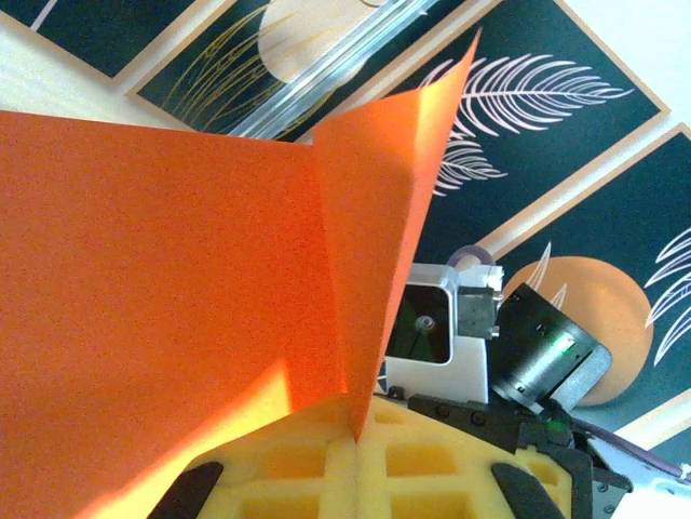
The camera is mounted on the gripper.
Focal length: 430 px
Q1. Please identify which of the point at (x=558, y=287) and the point at (x=541, y=363) is nearest the camera.
A1. the point at (x=541, y=363)

Q2. I need to know: is the point at (x=313, y=443) over 0.1 metres from the camera? (yes/no)
A2. no

Q3. From the point at (x=313, y=443), how far is the point at (x=213, y=52)? Round it.
A3. 0.67 metres

Q4. Estimate the distance between the camera and the point at (x=241, y=82). Round it.
A4. 0.71 metres

